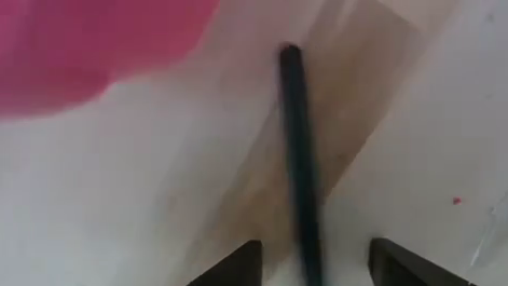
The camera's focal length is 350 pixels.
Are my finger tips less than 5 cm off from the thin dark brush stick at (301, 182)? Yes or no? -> yes
